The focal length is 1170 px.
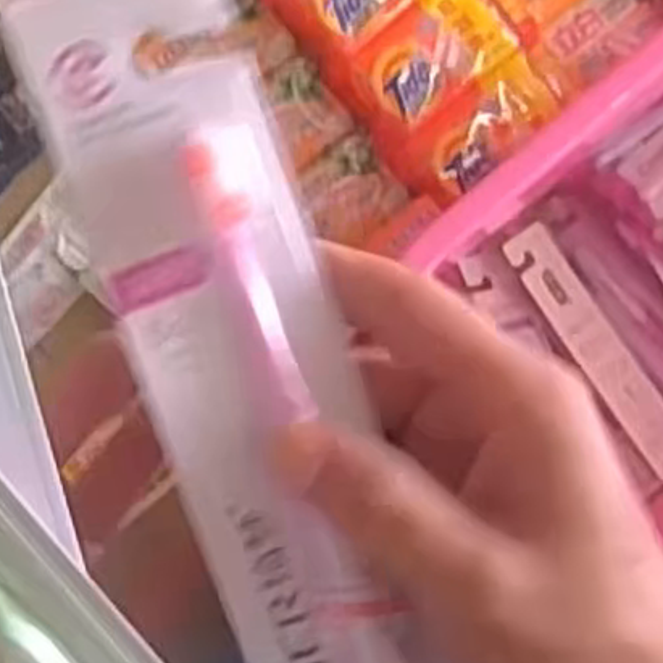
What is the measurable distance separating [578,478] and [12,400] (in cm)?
12.6

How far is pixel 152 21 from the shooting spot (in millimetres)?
280

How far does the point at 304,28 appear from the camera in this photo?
2.639 feet

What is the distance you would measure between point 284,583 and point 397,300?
7.6 centimetres

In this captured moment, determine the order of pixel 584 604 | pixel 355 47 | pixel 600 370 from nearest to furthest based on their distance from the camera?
pixel 584 604
pixel 355 47
pixel 600 370

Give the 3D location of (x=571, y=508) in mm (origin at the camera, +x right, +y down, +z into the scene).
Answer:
(54, 40, 265)

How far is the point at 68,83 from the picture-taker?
276 mm

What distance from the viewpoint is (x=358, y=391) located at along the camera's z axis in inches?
11.74

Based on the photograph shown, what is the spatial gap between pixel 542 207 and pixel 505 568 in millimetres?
735

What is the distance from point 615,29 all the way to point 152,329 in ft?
2.134

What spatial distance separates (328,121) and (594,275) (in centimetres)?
27.9

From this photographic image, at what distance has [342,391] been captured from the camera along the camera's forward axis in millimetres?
297

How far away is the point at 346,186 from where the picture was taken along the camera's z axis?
82.9 centimetres

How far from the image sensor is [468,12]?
0.827 metres

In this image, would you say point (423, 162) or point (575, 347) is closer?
point (423, 162)

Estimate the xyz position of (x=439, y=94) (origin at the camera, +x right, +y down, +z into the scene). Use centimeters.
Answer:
(7.4, -16.3, 81.5)

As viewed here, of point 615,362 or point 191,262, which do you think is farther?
point 615,362

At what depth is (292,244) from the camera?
291 millimetres

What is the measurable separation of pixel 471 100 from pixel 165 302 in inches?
22.64

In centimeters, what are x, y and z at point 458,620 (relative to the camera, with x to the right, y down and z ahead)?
(2.9, 6.5, 26.5)

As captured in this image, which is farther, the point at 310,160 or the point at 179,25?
the point at 310,160

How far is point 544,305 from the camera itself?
3.091 feet

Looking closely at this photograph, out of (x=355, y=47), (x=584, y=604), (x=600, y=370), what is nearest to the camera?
(x=584, y=604)
